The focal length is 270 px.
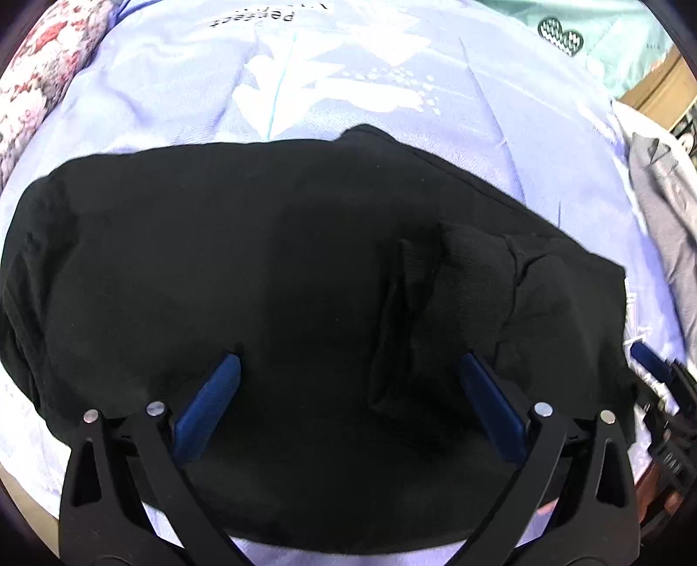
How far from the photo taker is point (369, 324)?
12.3 centimetres

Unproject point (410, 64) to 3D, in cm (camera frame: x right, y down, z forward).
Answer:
(6.4, -21.7, 20.4)

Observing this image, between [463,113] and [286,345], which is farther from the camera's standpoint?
[463,113]

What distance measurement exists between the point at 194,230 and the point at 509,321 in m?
0.170

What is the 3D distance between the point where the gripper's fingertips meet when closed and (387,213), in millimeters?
72

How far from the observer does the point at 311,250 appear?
125mm

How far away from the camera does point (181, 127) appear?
0.151 metres

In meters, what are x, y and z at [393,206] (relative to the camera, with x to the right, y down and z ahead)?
(0.025, -0.037, 0.138)

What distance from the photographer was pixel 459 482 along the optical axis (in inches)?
3.99

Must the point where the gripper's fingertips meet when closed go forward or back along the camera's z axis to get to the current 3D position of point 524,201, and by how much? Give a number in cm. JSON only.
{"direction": "forward", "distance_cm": 4.4}

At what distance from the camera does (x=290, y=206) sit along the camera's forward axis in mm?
127

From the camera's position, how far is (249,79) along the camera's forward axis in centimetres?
17.0

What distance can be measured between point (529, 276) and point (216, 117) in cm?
23.8

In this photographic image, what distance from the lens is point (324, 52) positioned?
0.633 ft

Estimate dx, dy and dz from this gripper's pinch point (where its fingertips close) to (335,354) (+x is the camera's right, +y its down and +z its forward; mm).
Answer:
(-5, 0, -14)

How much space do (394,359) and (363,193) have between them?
86mm

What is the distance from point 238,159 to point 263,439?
0.144 m

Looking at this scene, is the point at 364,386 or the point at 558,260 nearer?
the point at 364,386

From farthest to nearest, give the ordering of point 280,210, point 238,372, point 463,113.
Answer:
point 463,113
point 280,210
point 238,372

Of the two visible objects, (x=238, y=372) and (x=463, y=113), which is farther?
(x=463, y=113)

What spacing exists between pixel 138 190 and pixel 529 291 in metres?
0.230

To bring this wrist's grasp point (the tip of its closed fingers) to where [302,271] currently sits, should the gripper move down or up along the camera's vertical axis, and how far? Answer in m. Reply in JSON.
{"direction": "up", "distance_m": 0.037}

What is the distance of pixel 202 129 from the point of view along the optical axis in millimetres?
152

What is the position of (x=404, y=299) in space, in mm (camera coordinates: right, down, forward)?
(28, 11, 128)

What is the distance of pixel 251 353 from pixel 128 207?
110mm

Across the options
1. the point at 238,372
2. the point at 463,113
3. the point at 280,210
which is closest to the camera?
the point at 238,372

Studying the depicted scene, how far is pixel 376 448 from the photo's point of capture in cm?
10.8
